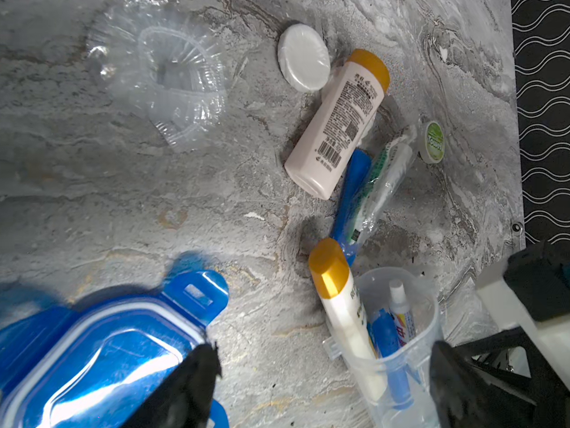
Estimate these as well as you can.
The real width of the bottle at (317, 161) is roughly 4 cm.
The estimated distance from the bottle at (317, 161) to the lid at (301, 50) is 8 cm.
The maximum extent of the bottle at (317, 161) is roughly 12 cm.
